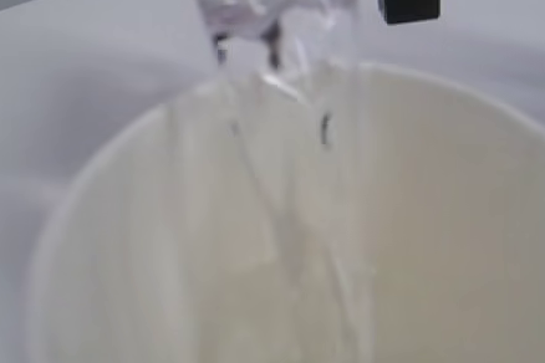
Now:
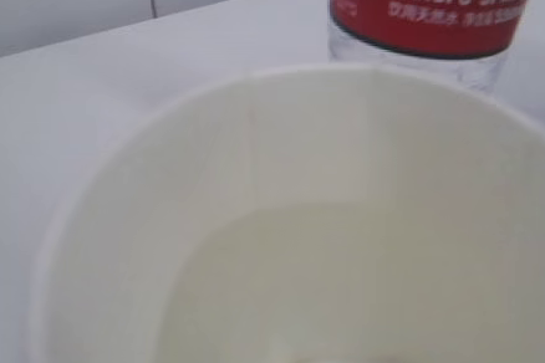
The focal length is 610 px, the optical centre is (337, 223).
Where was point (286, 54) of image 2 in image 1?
[124, 42]
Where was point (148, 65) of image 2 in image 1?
out of view
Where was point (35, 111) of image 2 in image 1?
out of view
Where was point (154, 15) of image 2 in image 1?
out of view
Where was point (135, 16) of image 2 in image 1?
out of view
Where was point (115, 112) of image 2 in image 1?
out of view
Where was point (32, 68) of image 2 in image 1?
out of view
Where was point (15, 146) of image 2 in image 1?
out of view
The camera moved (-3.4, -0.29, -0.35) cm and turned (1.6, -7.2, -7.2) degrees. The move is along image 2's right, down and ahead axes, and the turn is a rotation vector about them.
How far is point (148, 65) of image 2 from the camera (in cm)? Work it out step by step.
In image 1: out of view, so can't triangulate
Depth by eye ~ 35.9 cm
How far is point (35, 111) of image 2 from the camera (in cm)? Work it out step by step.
In image 1: out of view, so can't triangulate
Depth by eye ~ 30.6 cm
